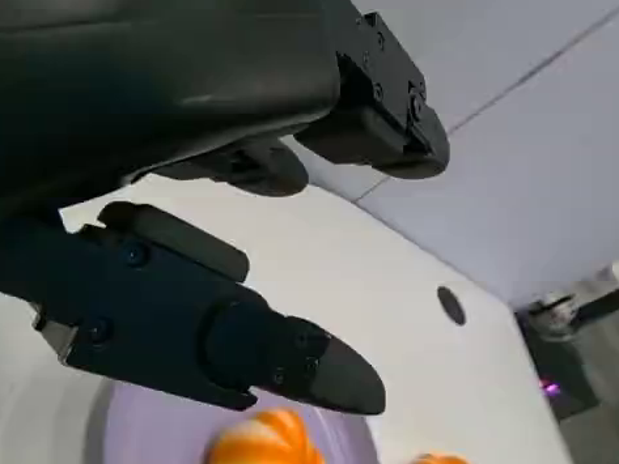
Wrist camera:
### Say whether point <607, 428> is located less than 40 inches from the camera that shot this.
No.

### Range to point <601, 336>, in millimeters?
2694 millimeters.

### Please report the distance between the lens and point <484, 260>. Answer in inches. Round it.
27 inches.

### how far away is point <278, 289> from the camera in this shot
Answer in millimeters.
434 millimeters.

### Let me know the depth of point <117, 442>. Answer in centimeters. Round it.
26 centimeters.

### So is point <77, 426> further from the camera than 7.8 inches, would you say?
Yes.

